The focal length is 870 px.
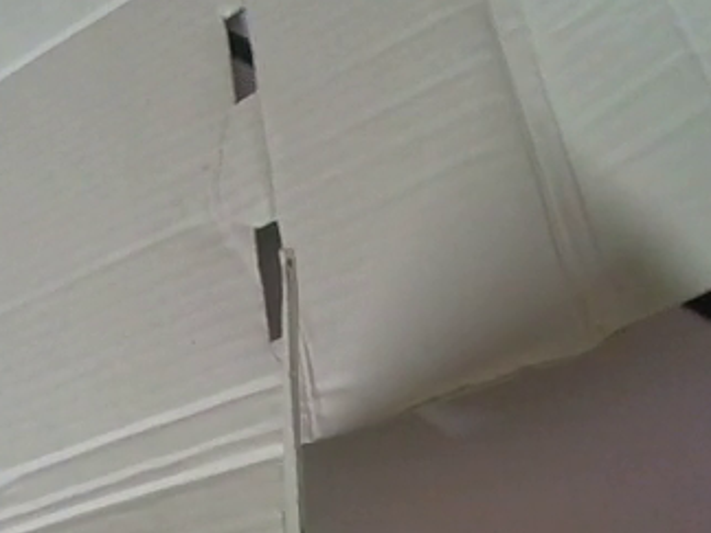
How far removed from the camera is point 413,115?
141 mm

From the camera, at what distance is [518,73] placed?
13.5 centimetres

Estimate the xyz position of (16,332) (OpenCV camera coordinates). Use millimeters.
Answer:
(-67, 13, 166)

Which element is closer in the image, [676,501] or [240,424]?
[676,501]

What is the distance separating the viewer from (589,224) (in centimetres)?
12.2

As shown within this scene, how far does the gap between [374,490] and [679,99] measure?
7.0cm

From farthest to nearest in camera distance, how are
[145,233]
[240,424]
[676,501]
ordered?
[145,233] > [240,424] > [676,501]

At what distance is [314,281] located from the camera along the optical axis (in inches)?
5.46

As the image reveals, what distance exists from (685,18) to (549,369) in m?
0.051

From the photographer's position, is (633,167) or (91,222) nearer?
(633,167)

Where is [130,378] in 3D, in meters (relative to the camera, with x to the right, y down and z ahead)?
(-0.040, 0.020, 0.150)

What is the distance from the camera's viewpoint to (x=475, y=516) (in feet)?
0.410

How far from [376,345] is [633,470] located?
4.0cm

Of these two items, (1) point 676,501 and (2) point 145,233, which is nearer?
(1) point 676,501

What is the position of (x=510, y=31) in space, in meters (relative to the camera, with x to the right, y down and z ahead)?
(0.023, -0.035, 0.138)

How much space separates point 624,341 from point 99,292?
92mm

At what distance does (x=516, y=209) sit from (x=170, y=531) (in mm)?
75

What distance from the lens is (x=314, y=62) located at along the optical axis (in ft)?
0.502

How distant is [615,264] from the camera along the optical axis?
0.391ft

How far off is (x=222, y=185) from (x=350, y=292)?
35 mm

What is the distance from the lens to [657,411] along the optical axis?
0.390 feet

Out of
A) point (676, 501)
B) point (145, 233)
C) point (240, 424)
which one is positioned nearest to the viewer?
point (676, 501)

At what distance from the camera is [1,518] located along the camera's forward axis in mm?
154
